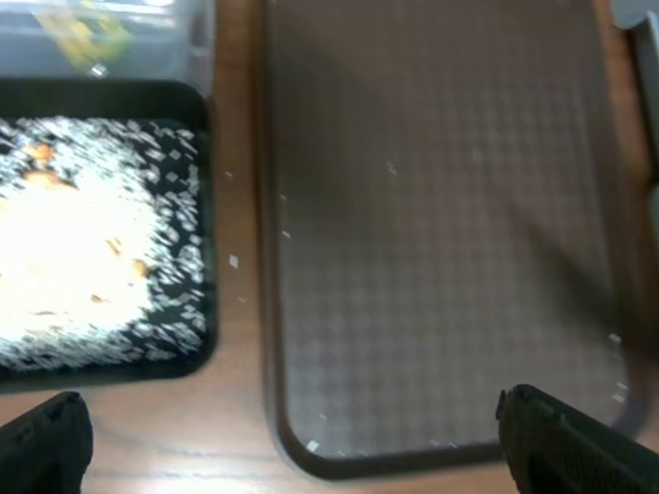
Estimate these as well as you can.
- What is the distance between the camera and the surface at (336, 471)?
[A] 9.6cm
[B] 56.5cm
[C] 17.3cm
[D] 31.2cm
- [D]
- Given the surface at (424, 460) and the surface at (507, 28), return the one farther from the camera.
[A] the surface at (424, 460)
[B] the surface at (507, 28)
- [B]
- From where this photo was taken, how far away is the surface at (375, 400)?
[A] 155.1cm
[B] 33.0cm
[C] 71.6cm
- [B]
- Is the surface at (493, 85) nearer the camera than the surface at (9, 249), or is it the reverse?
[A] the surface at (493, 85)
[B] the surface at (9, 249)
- [B]
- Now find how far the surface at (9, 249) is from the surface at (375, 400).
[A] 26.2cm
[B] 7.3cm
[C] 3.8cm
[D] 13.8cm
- [A]
